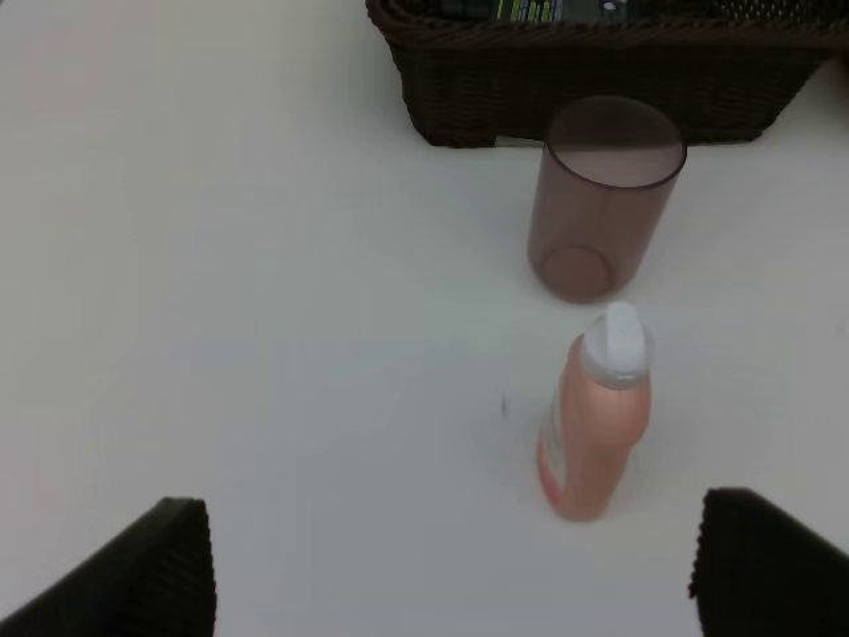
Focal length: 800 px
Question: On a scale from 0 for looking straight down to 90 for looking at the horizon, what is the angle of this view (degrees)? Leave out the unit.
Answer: 35

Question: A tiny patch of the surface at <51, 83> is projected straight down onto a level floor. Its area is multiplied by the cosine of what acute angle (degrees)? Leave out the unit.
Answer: 0

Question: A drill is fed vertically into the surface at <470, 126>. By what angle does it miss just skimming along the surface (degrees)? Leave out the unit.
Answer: 11

